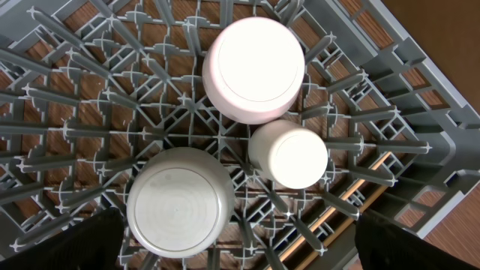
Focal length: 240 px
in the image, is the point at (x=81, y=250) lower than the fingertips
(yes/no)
Yes.

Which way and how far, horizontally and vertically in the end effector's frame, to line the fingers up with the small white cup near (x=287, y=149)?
To center the small white cup near (x=287, y=149) on the tool axis, the gripper moves 43 mm to the right and 37 mm down.

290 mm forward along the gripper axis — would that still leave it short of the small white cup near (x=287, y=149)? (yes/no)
no

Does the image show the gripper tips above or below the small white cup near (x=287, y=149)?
In the image, the gripper tips are below the small white cup near (x=287, y=149).

